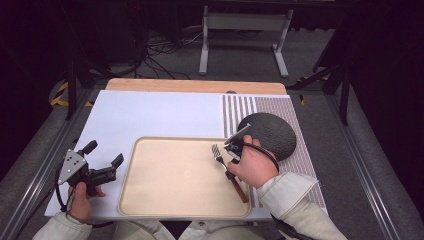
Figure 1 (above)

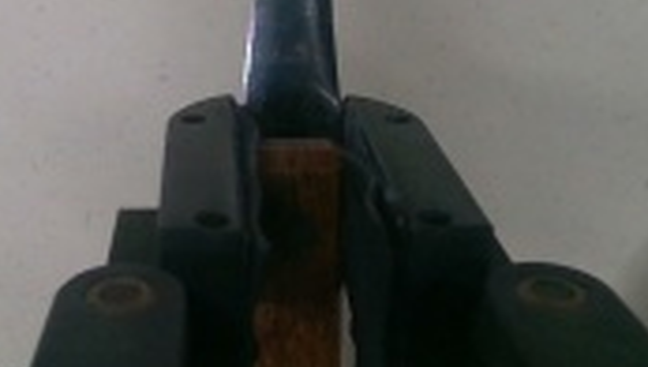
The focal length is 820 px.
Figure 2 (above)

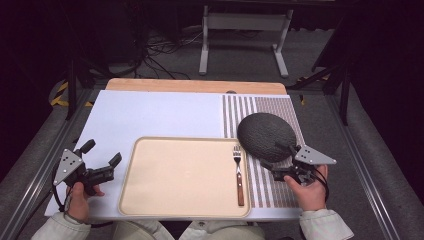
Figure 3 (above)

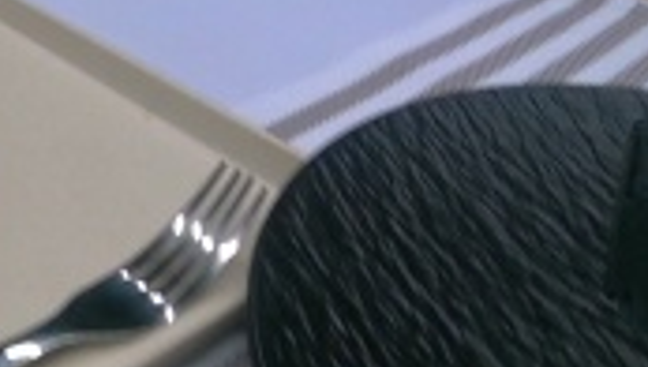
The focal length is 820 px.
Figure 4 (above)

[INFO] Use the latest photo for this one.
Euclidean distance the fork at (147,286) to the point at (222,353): 30 mm
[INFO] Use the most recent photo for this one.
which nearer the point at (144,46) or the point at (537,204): the point at (537,204)
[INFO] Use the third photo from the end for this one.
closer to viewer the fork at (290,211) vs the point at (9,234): the fork at (290,211)
